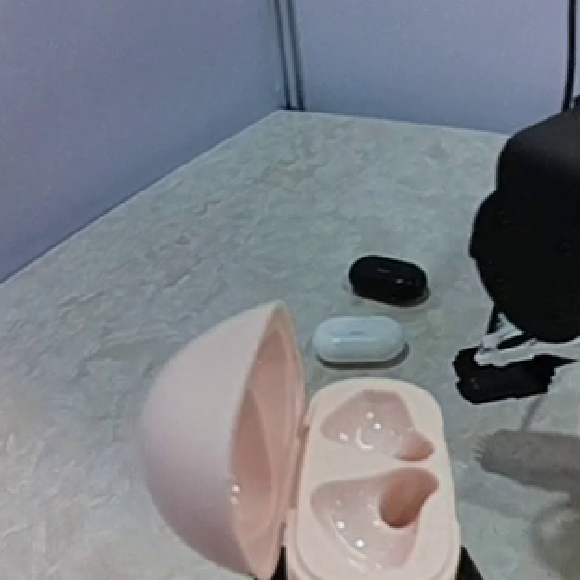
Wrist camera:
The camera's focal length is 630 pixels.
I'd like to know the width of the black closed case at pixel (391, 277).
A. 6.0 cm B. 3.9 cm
B.
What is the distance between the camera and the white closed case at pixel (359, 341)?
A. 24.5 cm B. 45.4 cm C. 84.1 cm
B.
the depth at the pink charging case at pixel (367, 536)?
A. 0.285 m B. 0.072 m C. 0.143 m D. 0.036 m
B.
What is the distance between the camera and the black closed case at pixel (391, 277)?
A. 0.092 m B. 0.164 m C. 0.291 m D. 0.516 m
D.
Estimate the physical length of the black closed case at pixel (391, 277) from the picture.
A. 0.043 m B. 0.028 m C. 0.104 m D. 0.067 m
D.
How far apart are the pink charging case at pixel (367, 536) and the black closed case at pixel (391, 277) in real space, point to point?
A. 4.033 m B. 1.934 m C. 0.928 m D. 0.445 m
D.
